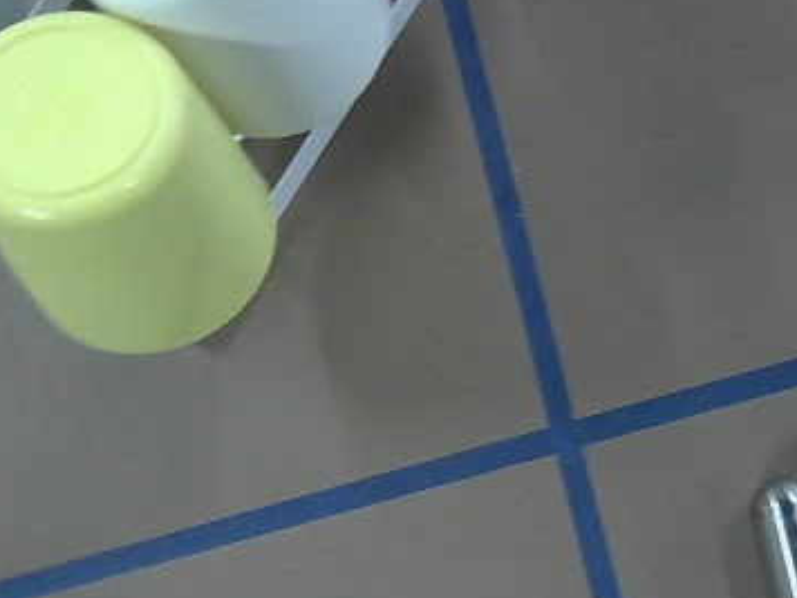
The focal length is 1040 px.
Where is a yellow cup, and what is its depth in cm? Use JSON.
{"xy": [106, 180], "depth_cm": 24.9}
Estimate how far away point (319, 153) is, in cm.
39.8
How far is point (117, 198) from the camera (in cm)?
25.1
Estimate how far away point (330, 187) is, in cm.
40.0
